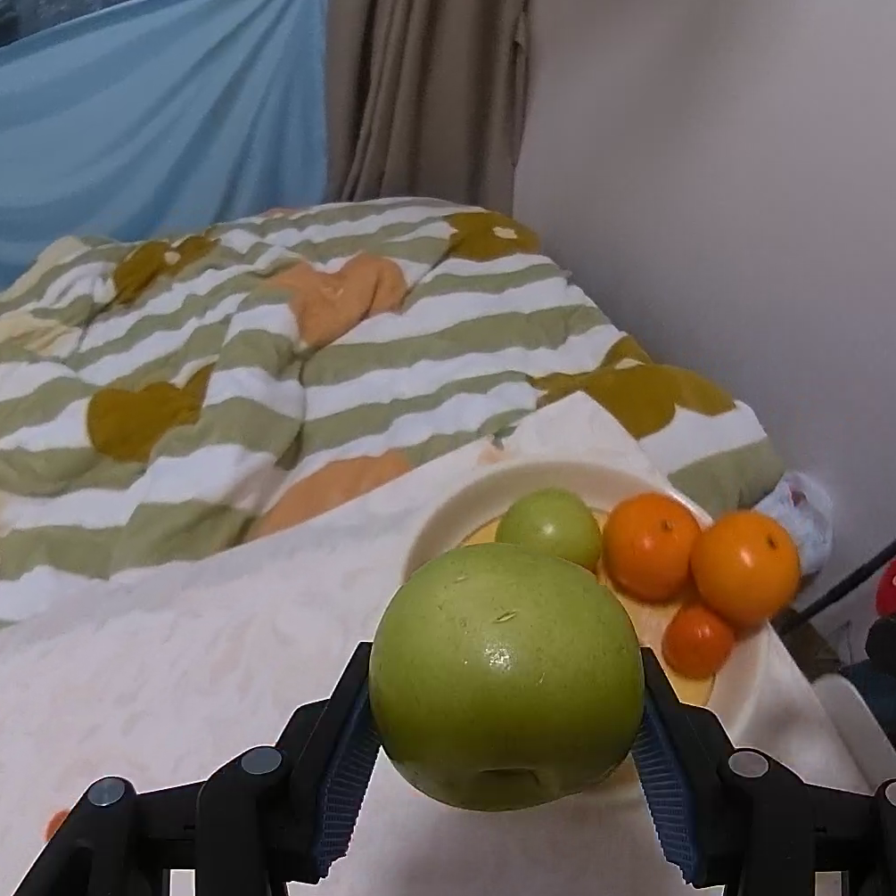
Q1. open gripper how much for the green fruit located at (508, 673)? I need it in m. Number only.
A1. 0.048

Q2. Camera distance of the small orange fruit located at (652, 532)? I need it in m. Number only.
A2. 0.283

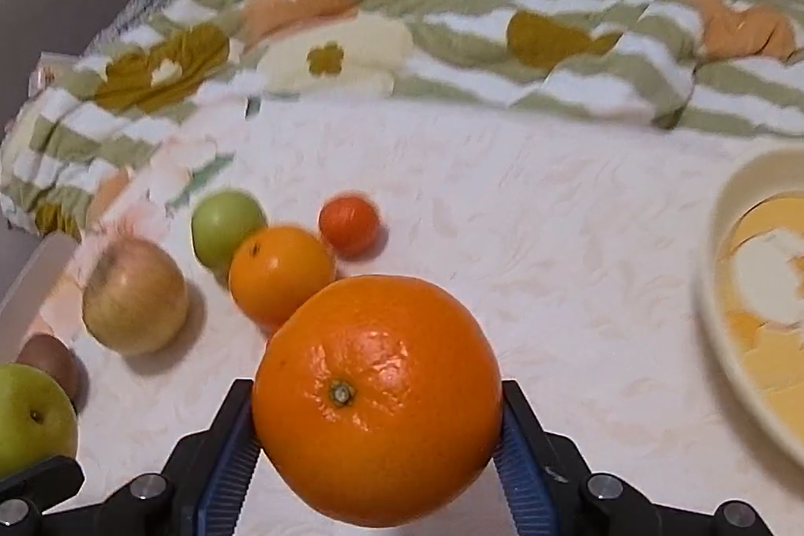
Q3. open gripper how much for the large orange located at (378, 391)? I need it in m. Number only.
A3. 0.053

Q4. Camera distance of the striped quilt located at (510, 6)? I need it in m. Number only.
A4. 0.668

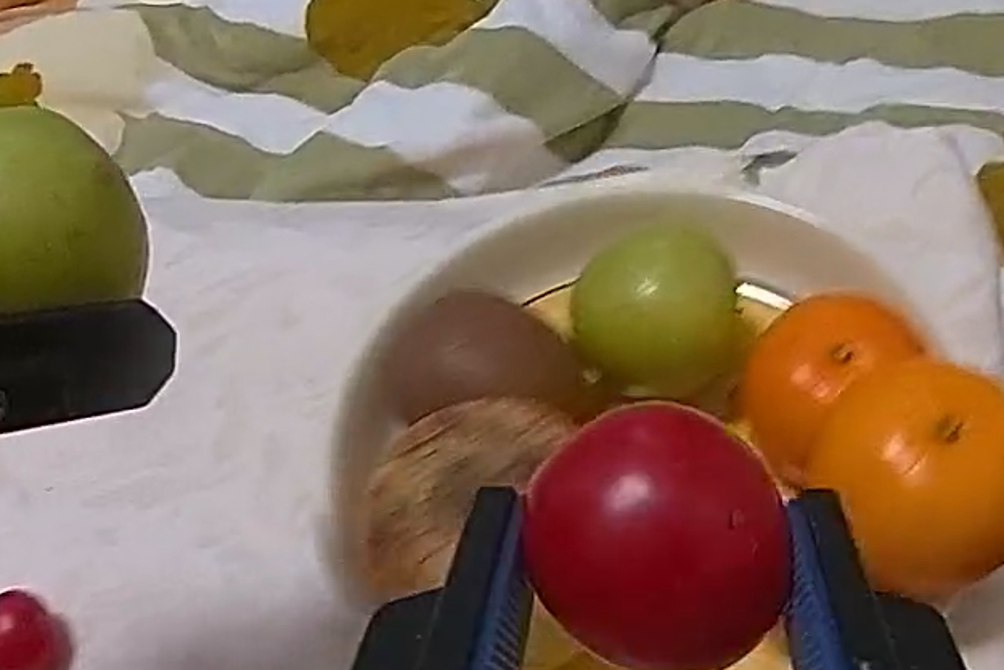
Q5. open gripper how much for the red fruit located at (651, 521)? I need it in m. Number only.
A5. 0.031

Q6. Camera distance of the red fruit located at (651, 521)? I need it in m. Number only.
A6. 0.102

